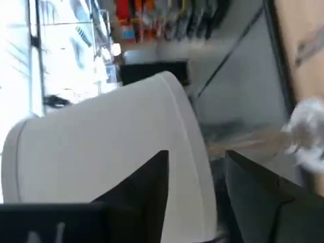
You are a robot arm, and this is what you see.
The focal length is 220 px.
- Project the fingertip-to-white-shaded lamp at (x=109, y=148) vector onto the approach axis: how long is it (cm)?
- 11.5 centimeters.
- Looking at the image, is the white-shaded lamp at (x=109, y=148) situated on the gripper's left or right?
- Left.
